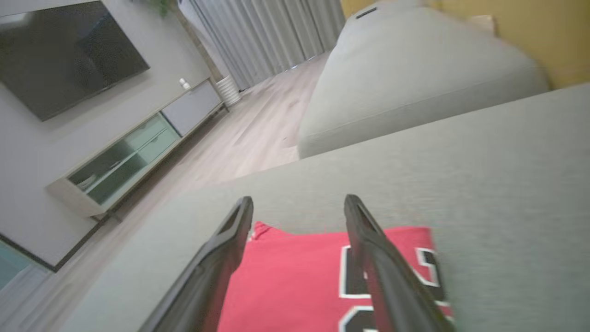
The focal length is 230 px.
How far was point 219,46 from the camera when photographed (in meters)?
3.599

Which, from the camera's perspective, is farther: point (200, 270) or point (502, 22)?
point (502, 22)

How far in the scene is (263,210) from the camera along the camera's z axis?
0.347 m

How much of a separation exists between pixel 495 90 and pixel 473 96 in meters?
0.039

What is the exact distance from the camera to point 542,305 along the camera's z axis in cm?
13.4

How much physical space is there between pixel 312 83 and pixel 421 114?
6.643 feet

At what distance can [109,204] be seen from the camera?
5.688 ft

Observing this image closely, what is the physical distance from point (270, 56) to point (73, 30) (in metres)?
2.398

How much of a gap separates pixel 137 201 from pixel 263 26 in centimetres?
295.7

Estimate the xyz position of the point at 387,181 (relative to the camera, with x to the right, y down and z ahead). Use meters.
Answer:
(0.112, -0.003, 0.274)

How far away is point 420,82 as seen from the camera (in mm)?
498

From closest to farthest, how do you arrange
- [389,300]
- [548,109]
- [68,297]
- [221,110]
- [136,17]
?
1. [389,300]
2. [548,109]
3. [68,297]
4. [136,17]
5. [221,110]

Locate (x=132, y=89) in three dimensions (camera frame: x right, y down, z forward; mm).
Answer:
(-1695, -990, 2318)

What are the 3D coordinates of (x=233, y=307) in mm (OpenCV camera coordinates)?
(-57, 114, 208)

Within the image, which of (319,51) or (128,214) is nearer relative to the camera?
(128,214)

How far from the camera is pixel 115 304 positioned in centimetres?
35.1

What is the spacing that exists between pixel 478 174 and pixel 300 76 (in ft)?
9.565

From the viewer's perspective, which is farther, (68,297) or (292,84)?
(292,84)

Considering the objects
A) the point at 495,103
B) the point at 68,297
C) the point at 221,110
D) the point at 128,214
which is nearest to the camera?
the point at 495,103

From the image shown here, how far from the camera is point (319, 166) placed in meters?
0.382

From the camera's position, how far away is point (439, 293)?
0.148 meters

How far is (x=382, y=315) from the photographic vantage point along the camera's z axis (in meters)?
0.064

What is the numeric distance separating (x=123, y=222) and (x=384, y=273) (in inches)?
85.51
